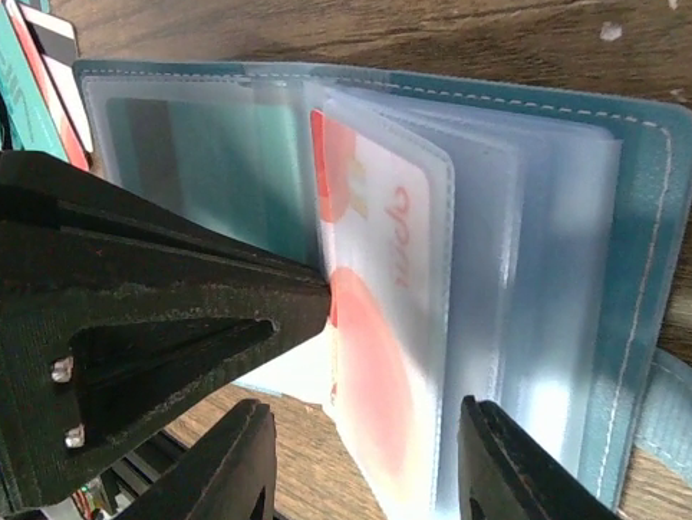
whether the surface at 224,402 is farther from the viewer than the surface at 7,286
Yep
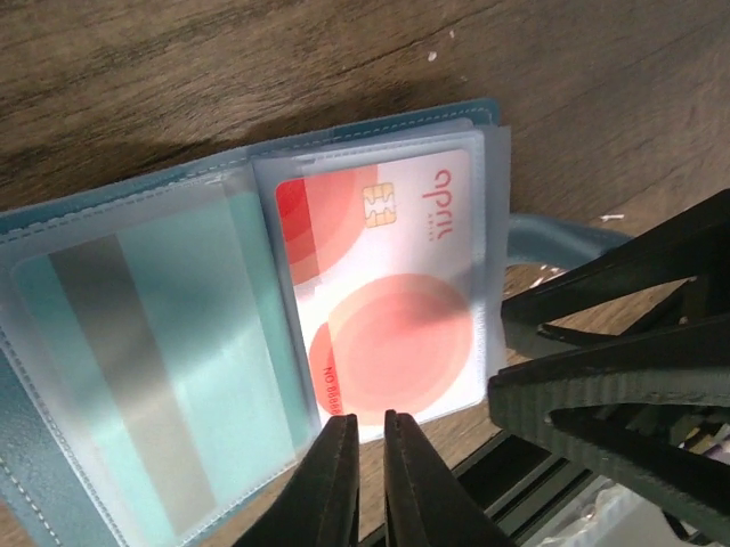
whether the surface at 229,475 is farther from the viewer than the surface at 171,33
Yep
